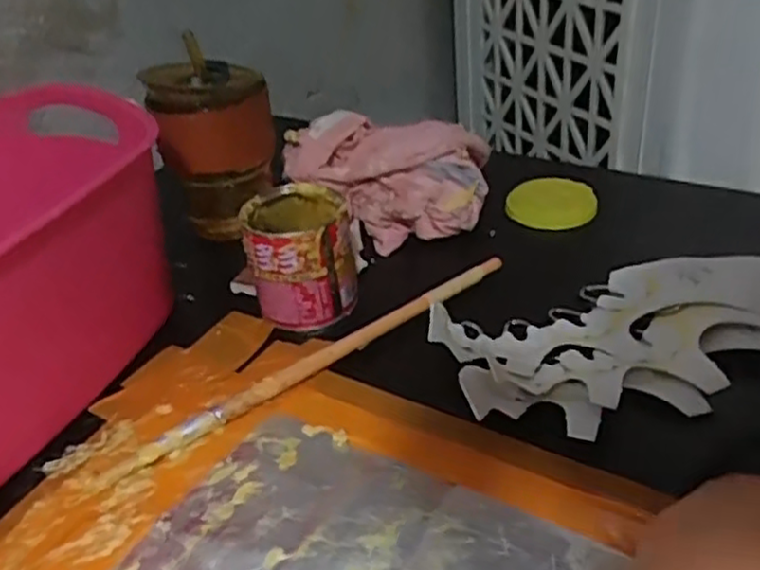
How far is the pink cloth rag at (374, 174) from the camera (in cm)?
53.0
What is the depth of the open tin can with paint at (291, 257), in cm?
45.1
